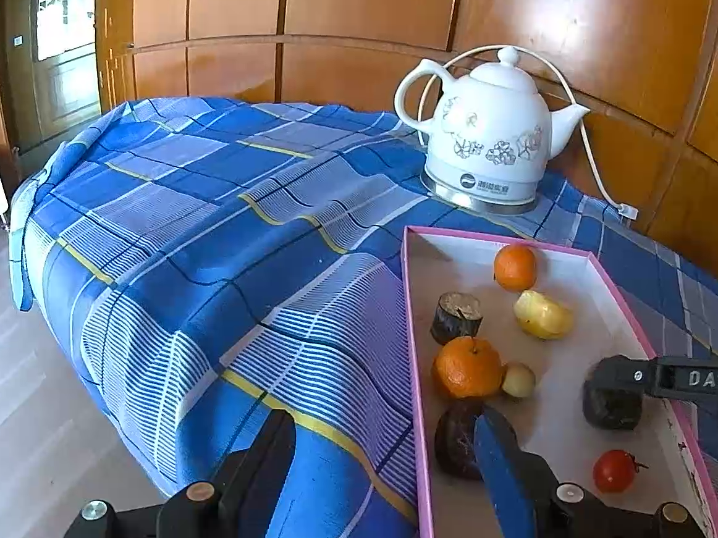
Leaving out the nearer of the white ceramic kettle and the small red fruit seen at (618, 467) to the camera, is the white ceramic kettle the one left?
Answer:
yes
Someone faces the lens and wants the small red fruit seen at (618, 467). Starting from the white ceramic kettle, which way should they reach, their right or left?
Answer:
left
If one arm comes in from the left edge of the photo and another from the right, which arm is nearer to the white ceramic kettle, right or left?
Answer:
right
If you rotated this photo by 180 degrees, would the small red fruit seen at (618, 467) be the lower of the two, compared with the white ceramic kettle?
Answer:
no
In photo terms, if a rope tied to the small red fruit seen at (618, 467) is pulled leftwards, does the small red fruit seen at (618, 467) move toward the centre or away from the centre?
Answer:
toward the centre
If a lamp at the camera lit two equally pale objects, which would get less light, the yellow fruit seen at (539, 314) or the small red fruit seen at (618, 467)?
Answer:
the yellow fruit
